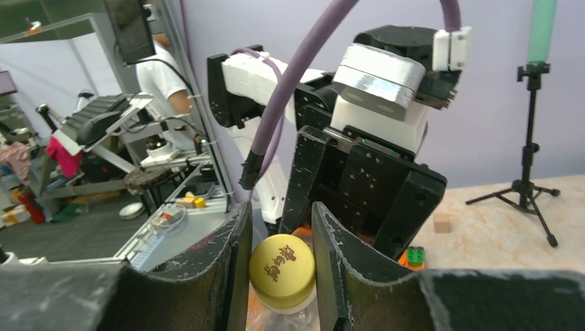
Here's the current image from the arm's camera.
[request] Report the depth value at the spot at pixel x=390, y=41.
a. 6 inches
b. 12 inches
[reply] a.
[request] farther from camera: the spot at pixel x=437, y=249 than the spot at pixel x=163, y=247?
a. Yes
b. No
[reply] b.
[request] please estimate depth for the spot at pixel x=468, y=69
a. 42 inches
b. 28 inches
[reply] b.
